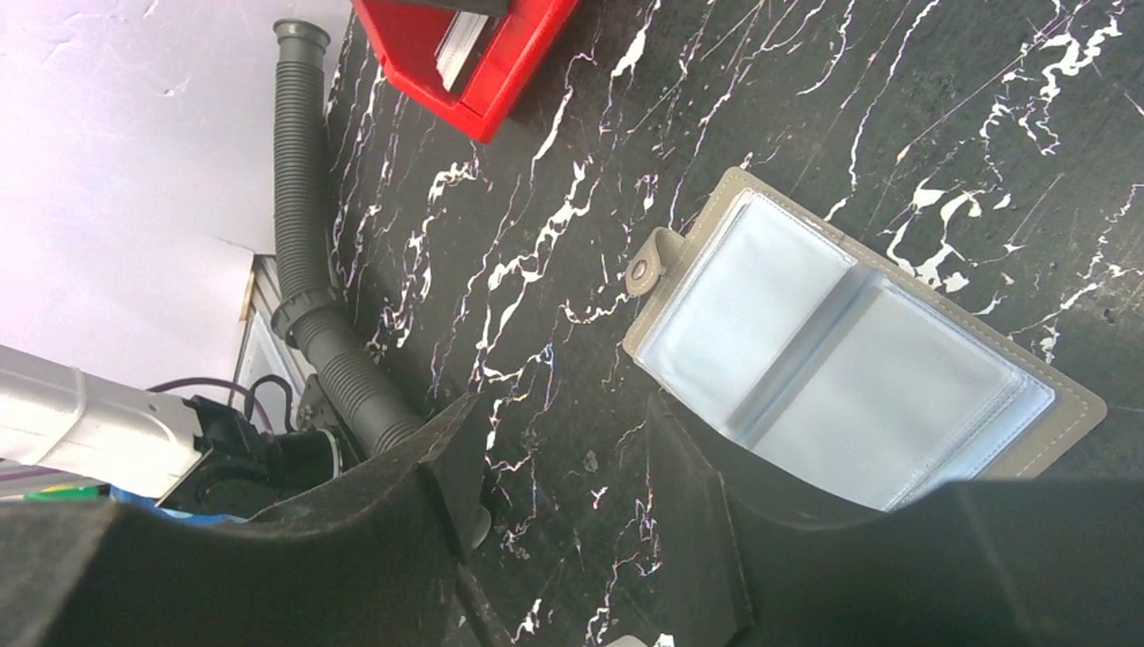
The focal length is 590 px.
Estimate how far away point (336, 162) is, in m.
0.583
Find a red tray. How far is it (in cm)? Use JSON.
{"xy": [402, 26], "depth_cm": 37.2}
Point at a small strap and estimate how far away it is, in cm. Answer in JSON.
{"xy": [312, 299], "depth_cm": 51.4}
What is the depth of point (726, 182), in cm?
26.7
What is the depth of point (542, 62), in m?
0.370
